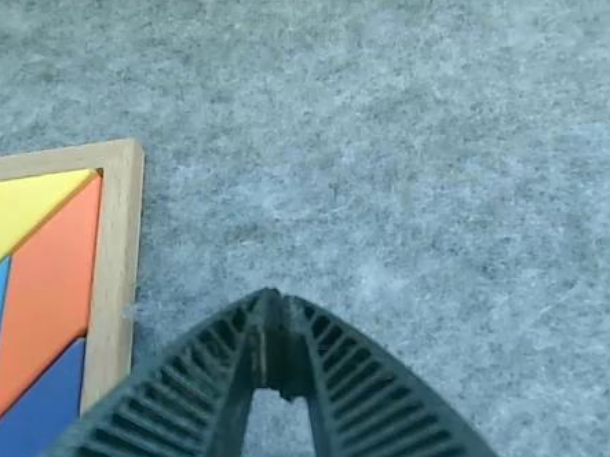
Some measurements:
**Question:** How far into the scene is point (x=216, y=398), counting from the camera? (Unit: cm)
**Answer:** Maybe 9.8 centimetres.

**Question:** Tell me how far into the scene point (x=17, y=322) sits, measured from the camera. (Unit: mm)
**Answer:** That's 178 millimetres.

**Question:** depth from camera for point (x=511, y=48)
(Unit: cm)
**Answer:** I'd estimate 20.0 centimetres.

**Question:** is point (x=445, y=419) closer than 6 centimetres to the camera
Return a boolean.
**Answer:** false

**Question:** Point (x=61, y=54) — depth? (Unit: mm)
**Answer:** It's about 232 millimetres away.

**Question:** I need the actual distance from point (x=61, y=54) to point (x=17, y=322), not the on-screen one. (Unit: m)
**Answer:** 0.107 metres

